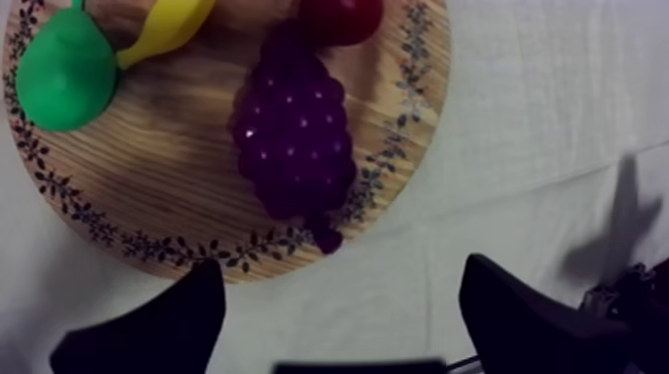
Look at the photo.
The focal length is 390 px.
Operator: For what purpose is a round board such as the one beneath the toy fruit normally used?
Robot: It is normally used for serving or holding food.
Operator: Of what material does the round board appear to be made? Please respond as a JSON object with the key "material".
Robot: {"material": "wood"}
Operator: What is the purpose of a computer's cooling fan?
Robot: It moves air through the computer to carry heat away from its components.
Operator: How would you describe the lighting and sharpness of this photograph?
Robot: Dim lighting, slightly blurry
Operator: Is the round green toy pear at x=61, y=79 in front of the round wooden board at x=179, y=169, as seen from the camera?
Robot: Yes.
